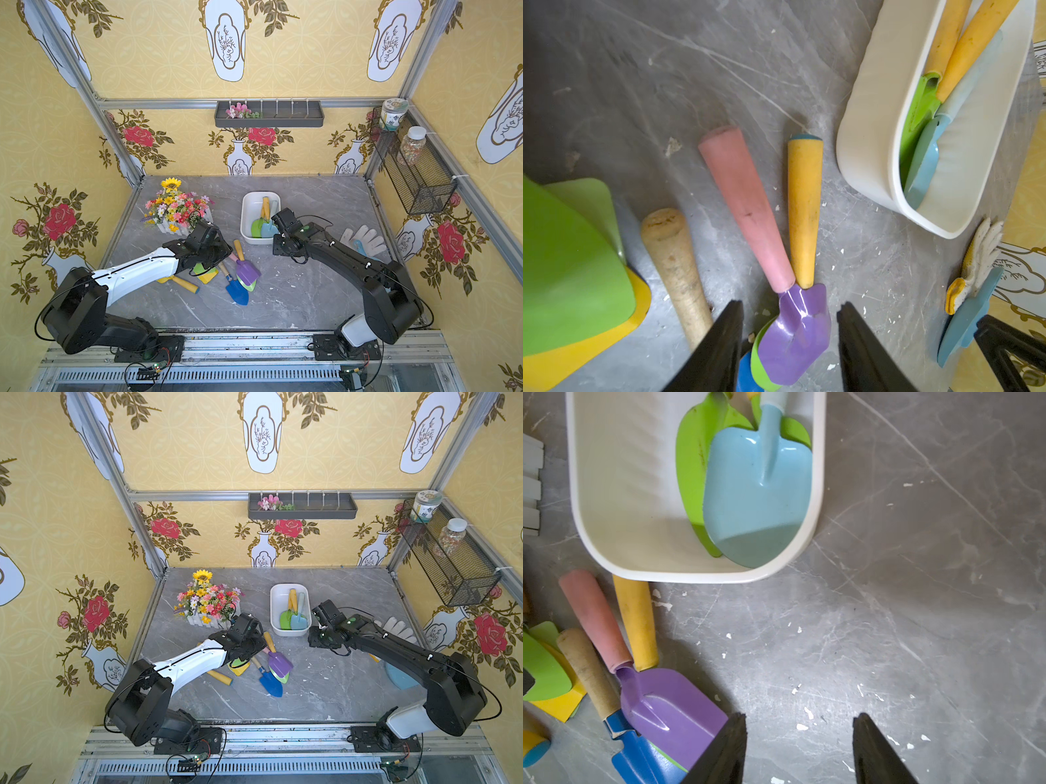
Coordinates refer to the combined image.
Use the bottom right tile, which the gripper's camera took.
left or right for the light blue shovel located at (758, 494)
Left.
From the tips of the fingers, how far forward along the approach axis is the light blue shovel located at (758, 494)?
12.0 centimeters.
